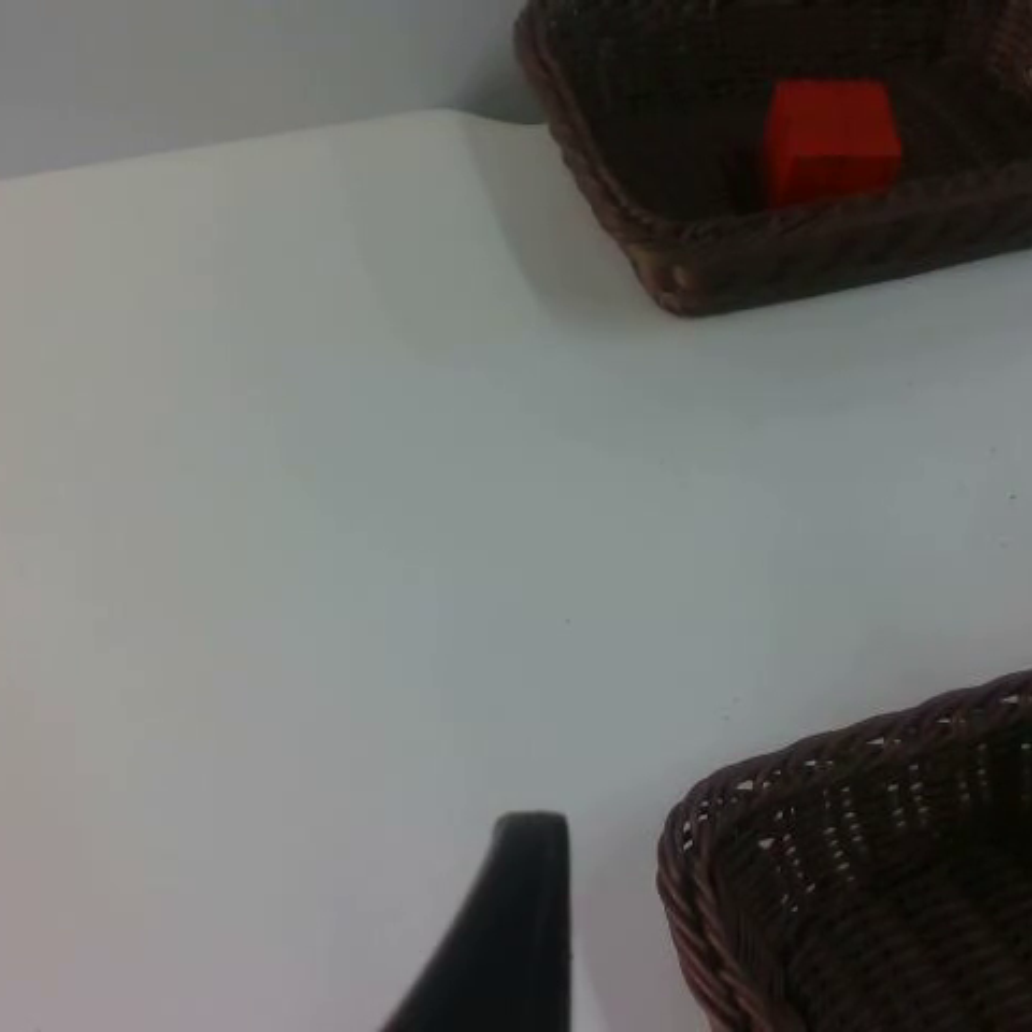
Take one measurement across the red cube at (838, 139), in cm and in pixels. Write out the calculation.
Real size ~ 5.8 cm
Edges: (763, 145), (896, 135)
Size in the image = sqrt((896 - 763)**2 + (145 - 135)**2) = 133 px
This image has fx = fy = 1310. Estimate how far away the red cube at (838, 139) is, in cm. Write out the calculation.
Depth = focal length * real size / size in the image = 1310 * 5.8 / 133 = 57.1 cm
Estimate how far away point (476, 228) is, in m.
0.65
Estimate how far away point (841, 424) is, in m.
0.57
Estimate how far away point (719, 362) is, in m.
0.59
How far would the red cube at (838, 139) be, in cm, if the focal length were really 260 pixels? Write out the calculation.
Depth = focal length * real size / size in the image = 260 * 5.8 / 133 = 11.3 cm
